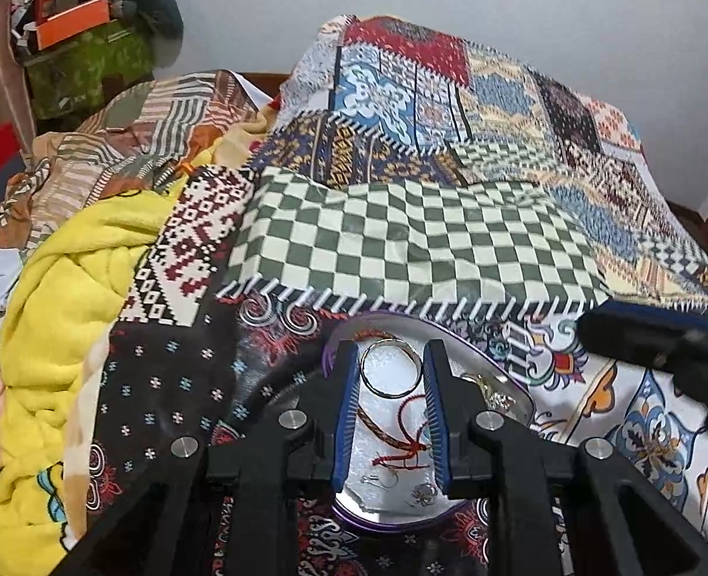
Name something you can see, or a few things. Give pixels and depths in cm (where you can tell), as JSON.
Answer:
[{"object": "red thread bracelet", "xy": [411, 441]}, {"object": "yellow blanket", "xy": [71, 306]}, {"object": "silver bangle", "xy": [391, 395]}, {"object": "patchwork bedspread", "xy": [422, 247], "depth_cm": 22.6}]

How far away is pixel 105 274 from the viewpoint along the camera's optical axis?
0.25 metres

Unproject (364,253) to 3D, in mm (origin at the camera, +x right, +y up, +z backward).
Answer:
(6, 21, -221)

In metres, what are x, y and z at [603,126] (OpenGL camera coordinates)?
(0.512, 0.331, -0.560)

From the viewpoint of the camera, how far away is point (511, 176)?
1.138 ft

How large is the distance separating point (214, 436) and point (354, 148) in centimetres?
34.8

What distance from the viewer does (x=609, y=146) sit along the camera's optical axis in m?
0.54

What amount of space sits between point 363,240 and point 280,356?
0.09 meters

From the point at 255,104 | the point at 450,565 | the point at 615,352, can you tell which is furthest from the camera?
the point at 255,104

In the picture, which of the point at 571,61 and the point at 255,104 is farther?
the point at 571,61

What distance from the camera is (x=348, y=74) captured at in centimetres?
43.2

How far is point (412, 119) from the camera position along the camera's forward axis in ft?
1.54

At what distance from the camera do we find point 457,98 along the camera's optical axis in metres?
0.52

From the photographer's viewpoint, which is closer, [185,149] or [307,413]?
[307,413]

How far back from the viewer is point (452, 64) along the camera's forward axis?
54.3 cm

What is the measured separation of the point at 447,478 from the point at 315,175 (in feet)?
1.10

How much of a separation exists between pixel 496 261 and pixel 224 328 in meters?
0.17

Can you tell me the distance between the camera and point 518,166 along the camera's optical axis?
37.7cm
